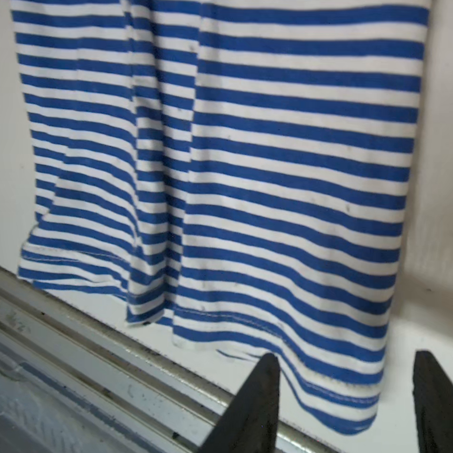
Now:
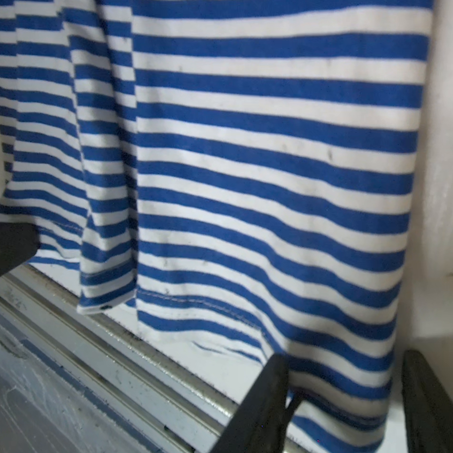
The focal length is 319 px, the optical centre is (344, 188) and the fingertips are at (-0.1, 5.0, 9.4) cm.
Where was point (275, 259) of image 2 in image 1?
[299, 280]
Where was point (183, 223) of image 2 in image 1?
[220, 253]
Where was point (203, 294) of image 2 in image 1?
[233, 310]
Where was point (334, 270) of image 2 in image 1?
[347, 288]
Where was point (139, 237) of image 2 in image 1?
[181, 264]
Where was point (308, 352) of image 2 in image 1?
[321, 353]
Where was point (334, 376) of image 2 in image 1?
[341, 370]
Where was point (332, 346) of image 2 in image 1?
[341, 346]
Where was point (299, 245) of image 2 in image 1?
[320, 270]
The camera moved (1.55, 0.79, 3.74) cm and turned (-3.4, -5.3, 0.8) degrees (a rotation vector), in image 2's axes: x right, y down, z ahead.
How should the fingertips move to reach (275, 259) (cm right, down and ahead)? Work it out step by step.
Match in image 1: (299, 280)
Lens distortion: small
Corrected for the turn = (299, 280) rotated by (3.4, 5.3, -0.8) degrees = (330, 260)
Parallax in x = 330 - 275 = 55 px
Pixels from centre = 330 - 344 = -14 px
Depth = (focal length · move right - pixels from centre · move ahead) / parallax = (319 · 1.55 - (-14) · 3.74) / 55 = (494.45 - (-52.36)) / 55 = 546.81 / 55 = 9.9 cm
Right of the camera = (x - centre x) · depth / focal length = (275 - 344) · 9.9 / 319 = -2.1 cm
Down from the camera = (y - centre y) · depth / focal length = (259 - 188) · 9.9 / 319 = 2.2 cm
Offset = (right, down, depth) - fingertips = (-2.1, 2.2, 9.9) - (-0.1, 5.0, 9.4) = (-2.0, -2.8, 0.5) cm
Between the fingers? no
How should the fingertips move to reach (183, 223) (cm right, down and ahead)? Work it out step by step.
Match in image 1: (220, 253)
Lens distortion: small
Corrected for the turn = (220, 253) rotated by (3.4, 5.3, -0.8) degrees = (255, 233)
Parallax in x = 255 - 183 = 72 px
Pixels from centre = 255 - 344 = -89 px
Depth = (focal length · move right - pixels from centre · move ahead) / parallax = (319 · 1.55 - (-89) · 3.74) / 72 = (494.45 - (-332.86)) / 72 = 827.31 / 72 = 11.5 cm
Right of the camera = (x - centre x) · depth / focal length = (183 - 344) · 11.5 / 319 = -5.8 cm
Down from the camera = (y - centre y) · depth / focal length = (223 - 188) · 11.5 / 319 = 1.3 cm
Offset = (right, down, depth) - fingertips = (-5.8, 1.3, 11.5) - (-0.1, 5.0, 9.4) = (-5.7, -3.7, 2.1) cm
Between the fingers? no
